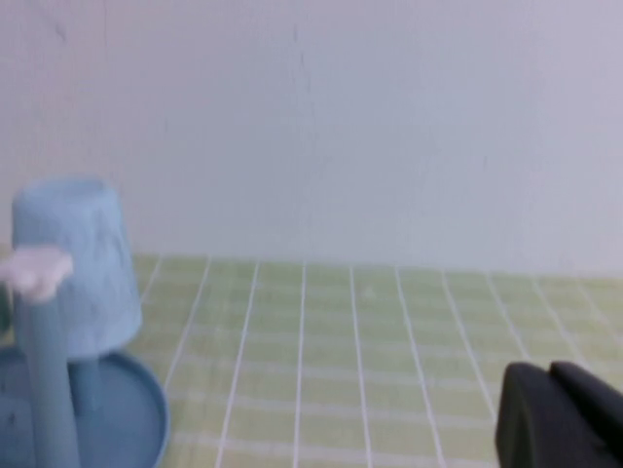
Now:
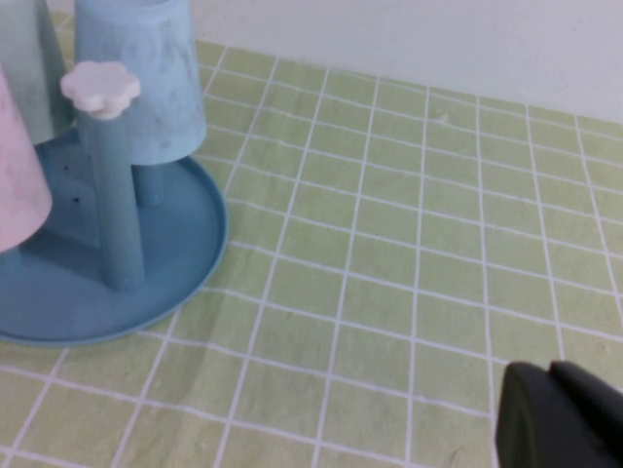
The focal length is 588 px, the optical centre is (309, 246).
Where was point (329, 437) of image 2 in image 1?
out of view
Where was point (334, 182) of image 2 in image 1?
[274, 358]
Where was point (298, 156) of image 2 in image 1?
[236, 342]
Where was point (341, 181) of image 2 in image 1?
[281, 356]
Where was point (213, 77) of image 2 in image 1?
[150, 284]
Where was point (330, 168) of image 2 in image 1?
[269, 346]
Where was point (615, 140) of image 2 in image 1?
[527, 292]
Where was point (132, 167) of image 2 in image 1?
[69, 364]
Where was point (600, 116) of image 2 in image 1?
[507, 274]
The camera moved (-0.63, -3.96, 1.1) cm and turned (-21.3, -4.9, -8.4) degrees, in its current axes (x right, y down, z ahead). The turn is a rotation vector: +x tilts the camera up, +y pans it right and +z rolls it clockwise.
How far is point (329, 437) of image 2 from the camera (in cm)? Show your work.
In image 1: out of view, so can't triangulate
Depth by eye ≈ 31.9 cm
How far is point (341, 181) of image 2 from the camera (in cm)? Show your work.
In image 1: (281, 356)
Lens distortion: small
With the camera's turn undone = (281, 356) rotated by (21.3, 4.9, 8.4) degrees = (332, 134)
Disparity in y = 134 - 181 = -47 px
Pixels from centre = 134 - 246 = -112 px
Depth = (focal length × move down - pixels from centre × move ahead) / disparity = (588 × (-3.96) - (-112) × 1.1) / (-47) = (-2328.48 - (-123.2)) / (-47) = -2205.28 / (-47) = 46.9 cm
